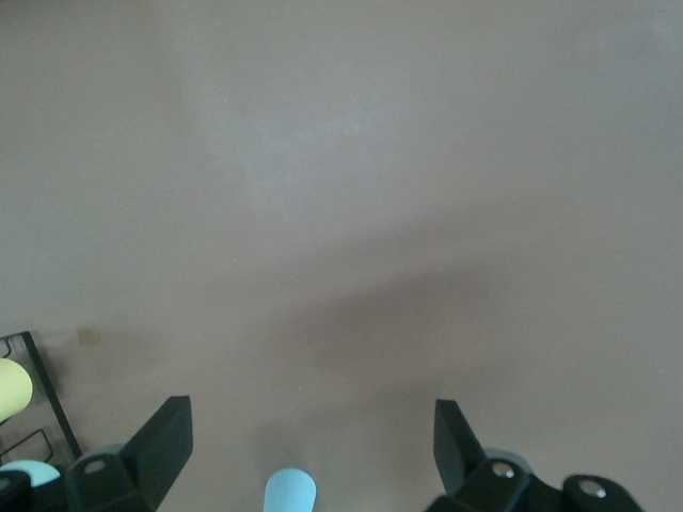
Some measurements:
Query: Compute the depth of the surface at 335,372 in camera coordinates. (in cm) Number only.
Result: 58.2
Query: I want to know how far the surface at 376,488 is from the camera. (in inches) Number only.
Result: 24.1
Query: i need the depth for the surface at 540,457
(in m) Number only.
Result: 0.606
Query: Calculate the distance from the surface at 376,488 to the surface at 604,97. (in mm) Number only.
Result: 625
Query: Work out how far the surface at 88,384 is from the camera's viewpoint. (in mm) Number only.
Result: 583
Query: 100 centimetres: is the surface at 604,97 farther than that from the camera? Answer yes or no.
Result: no
